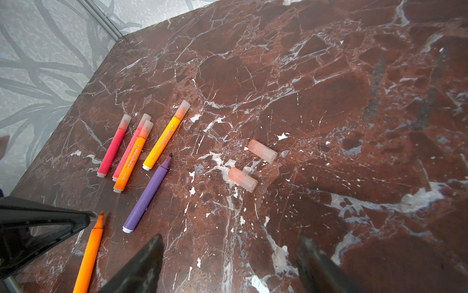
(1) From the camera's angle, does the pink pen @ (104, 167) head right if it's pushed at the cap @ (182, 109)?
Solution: yes
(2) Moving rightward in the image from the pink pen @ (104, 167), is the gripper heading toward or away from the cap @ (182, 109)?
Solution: toward
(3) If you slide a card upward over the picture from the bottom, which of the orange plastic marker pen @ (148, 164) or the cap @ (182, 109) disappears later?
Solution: the cap
